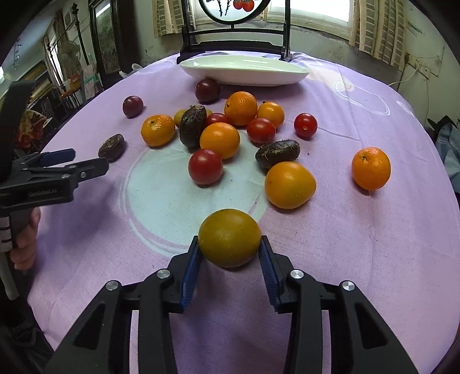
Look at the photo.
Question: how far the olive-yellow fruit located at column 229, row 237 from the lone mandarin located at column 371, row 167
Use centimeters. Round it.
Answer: About 14 centimeters apart.

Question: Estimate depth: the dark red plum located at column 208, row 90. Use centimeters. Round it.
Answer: About 23 centimeters from the camera.

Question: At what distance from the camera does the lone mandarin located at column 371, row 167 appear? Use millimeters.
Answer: Somewhere near 124 millimeters.

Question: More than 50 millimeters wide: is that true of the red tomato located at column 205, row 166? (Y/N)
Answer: N

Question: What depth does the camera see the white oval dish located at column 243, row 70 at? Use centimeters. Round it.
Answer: About 20 centimeters.

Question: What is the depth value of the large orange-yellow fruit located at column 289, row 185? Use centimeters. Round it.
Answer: About 12 centimeters from the camera.

